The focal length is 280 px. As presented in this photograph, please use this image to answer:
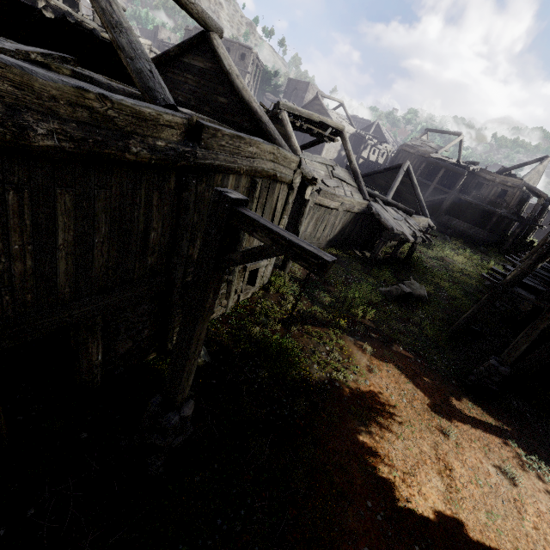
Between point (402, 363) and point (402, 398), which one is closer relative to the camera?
point (402, 398)

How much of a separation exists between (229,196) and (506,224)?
4057cm

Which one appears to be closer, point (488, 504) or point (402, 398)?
point (488, 504)

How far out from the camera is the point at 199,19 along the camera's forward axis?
332 inches

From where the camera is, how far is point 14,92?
2.69m

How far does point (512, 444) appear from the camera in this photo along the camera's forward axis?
788 cm

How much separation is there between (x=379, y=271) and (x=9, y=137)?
15.8 metres

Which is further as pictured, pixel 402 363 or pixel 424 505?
pixel 402 363

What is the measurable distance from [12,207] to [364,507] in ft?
24.3

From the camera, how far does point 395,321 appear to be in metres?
11.9

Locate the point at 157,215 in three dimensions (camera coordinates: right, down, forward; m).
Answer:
(-2.06, -1.05, 4.84)

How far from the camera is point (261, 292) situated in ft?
33.4

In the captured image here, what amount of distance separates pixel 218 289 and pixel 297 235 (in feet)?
27.5

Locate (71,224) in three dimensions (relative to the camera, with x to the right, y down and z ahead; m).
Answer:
(-2.73, -0.68, 3.70)

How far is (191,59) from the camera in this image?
31.0 ft

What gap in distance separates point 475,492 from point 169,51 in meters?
15.6

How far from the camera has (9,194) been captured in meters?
3.01

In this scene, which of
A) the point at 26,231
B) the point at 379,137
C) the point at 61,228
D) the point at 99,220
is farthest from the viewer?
the point at 379,137

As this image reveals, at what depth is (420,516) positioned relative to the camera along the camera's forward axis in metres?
5.49

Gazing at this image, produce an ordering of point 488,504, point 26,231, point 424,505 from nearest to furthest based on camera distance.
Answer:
point 26,231 → point 424,505 → point 488,504

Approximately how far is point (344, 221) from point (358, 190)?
2242 mm

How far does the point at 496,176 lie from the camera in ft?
95.8

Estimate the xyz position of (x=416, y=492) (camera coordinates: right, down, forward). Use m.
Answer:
(3.04, 4.68, 5.91)
